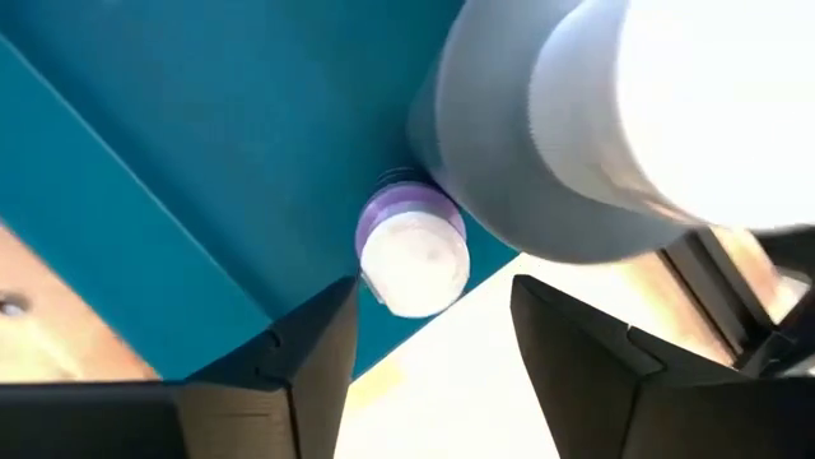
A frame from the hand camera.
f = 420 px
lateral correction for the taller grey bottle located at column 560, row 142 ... 7 millimetres right.
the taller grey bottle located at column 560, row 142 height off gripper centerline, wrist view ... 48 millimetres up.
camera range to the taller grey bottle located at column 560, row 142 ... 46 millimetres.
